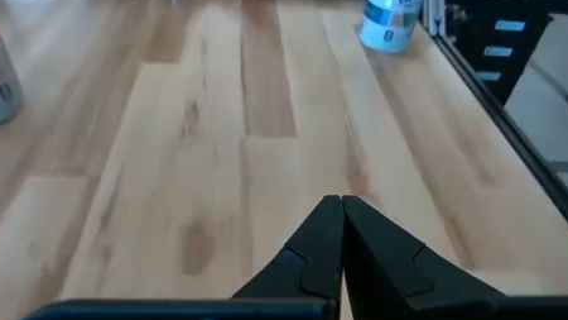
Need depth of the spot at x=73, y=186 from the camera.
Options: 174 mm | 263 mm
263 mm
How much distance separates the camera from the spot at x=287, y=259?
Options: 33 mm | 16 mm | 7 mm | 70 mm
70 mm
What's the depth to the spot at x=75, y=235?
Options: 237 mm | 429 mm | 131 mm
237 mm
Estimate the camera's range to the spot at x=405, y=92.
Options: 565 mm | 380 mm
380 mm
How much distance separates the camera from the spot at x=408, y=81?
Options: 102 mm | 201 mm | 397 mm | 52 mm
397 mm
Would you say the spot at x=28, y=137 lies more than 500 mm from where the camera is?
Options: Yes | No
No
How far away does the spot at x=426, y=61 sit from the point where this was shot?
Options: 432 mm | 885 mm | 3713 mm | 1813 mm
432 mm
